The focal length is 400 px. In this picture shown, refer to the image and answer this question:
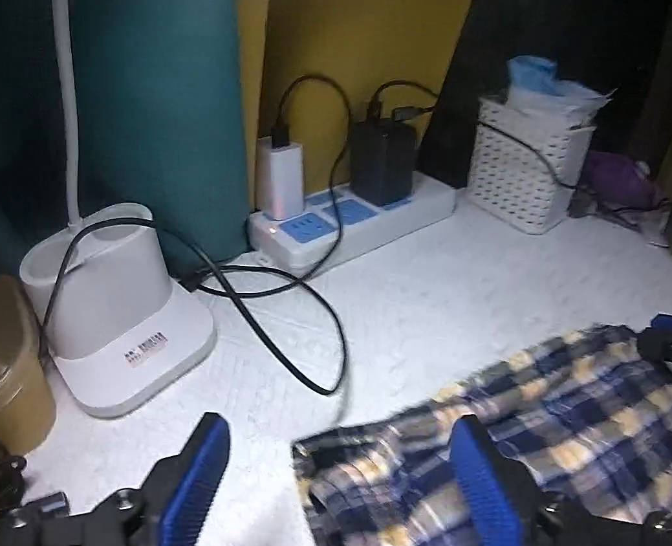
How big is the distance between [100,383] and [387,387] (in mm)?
168

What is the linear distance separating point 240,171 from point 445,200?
199mm

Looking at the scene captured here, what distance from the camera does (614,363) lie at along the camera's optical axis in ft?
0.630

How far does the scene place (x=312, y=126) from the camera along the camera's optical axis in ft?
0.955

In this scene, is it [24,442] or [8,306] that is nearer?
[24,442]

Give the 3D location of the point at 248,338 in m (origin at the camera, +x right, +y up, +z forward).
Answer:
(-0.055, -0.041, 0.241)

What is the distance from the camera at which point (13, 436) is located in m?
0.137

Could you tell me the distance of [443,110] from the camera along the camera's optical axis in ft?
1.159

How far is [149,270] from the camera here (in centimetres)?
22.0

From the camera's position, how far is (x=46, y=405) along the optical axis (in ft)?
0.538

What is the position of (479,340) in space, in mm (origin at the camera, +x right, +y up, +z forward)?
(97, -44, 250)

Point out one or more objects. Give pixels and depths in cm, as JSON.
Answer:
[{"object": "power strip", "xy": [350, 215], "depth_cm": 31.0}, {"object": "white basket", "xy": [531, 169], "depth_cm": 32.8}]

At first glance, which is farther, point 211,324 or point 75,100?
point 211,324

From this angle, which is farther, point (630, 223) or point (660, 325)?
point (630, 223)

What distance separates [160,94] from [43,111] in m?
0.065

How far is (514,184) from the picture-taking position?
348 millimetres

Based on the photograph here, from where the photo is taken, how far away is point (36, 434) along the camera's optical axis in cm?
15.3

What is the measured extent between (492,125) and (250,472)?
0.347 m
